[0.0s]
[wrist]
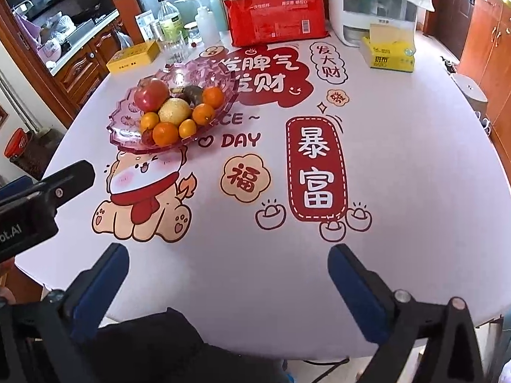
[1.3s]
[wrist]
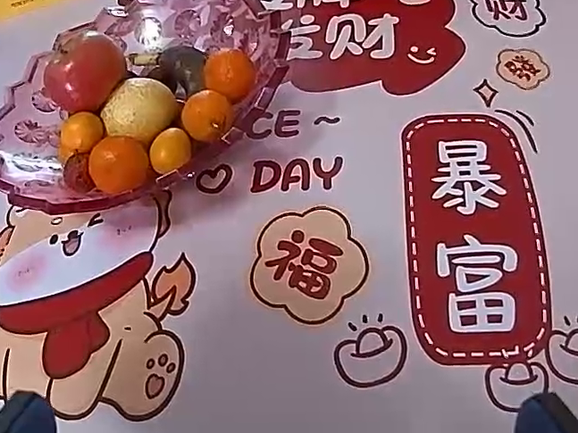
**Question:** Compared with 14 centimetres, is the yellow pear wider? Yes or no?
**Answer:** No

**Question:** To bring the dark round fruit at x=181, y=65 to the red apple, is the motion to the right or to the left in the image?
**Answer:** Left

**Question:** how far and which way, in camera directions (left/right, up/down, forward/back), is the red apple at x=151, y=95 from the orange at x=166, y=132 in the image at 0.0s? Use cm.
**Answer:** 3.2 centimetres left, 6.9 centimetres up, 0.1 centimetres back

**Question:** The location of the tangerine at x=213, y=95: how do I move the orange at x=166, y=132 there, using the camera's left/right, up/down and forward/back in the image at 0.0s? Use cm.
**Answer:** 8.0 centimetres right, 7.2 centimetres up, 2.2 centimetres forward

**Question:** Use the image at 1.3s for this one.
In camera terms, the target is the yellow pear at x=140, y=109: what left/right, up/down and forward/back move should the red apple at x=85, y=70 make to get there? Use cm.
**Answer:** 4.2 centimetres right, 2.9 centimetres down, 1.5 centimetres forward

